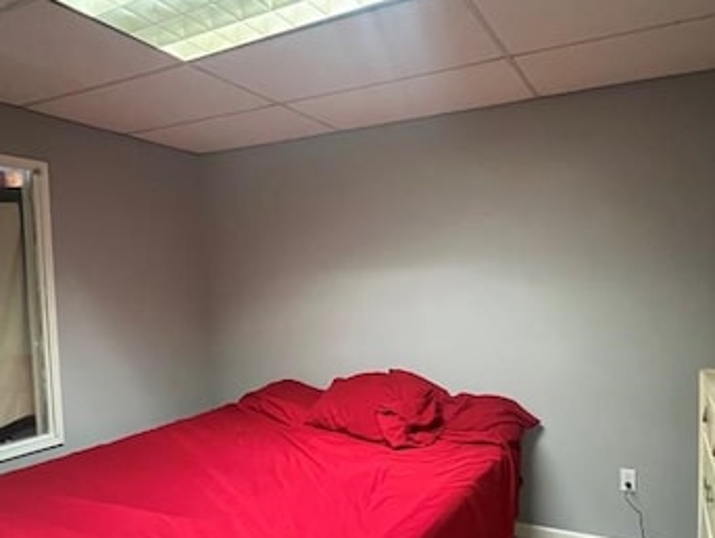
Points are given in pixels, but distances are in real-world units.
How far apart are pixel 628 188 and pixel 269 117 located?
1.90 metres

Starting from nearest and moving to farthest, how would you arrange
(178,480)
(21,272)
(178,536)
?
(178,536)
(178,480)
(21,272)

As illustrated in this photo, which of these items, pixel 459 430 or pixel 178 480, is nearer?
pixel 178 480

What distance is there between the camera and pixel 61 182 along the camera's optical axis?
10.0 ft

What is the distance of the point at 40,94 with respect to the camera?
271 centimetres

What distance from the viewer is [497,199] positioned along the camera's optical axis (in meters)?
2.78

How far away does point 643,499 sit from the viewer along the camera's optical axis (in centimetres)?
236

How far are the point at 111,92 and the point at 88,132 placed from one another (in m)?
0.65

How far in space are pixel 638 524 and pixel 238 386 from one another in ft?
8.59

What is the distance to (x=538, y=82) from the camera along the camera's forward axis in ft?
8.08

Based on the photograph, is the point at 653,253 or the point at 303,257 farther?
the point at 303,257

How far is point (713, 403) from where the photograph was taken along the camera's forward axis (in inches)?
57.3

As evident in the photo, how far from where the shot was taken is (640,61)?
7.27 feet

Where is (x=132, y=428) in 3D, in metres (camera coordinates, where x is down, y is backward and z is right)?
(1.00, -3.34, -1.37)

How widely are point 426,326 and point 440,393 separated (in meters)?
0.40

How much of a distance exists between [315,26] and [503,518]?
2101 mm

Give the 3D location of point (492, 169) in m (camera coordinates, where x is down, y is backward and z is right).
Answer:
(-0.51, -2.79, 0.73)

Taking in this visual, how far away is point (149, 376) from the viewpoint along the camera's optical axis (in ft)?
11.3

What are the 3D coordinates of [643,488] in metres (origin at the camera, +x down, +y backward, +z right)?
(1.06, -2.36, 1.38)

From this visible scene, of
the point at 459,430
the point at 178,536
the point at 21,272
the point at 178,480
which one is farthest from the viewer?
the point at 21,272

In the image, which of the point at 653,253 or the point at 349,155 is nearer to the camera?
the point at 653,253

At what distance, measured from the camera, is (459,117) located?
2.89 m

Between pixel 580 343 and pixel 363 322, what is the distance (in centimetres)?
126
